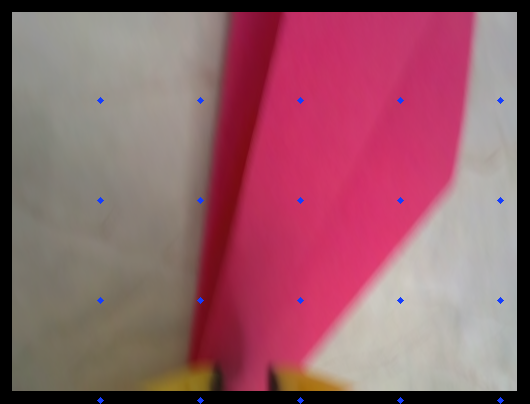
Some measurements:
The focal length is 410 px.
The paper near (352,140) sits 71 mm from the gripper's fingertips.
